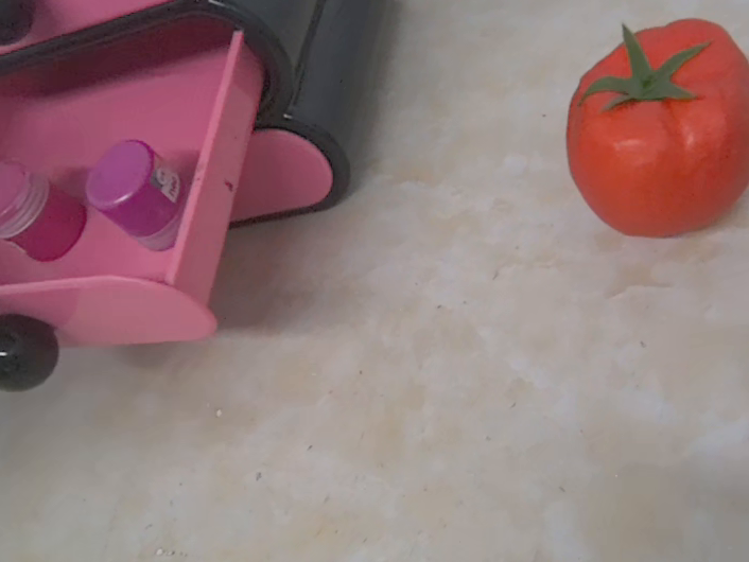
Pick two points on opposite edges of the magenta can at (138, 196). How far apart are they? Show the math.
Real size ≈ 3.1 cm
Endpoints: (118, 225), (165, 161)
Size in the image = sqrt((165 - 118)^2 + (225 - 161)^2) = 79 px
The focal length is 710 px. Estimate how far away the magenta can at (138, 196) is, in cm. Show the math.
Distance from the camera = focal length * real size / size in the image = 710 * 3.1 / 79 = 27.9 cm
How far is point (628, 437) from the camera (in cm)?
26.5
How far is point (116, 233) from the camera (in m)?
0.324
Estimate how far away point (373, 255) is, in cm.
35.7
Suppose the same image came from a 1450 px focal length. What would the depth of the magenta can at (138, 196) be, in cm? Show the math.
Distance from the camera = focal length * real size / size in the image = 1450 * 3.1 / 79 = 56.9 cm
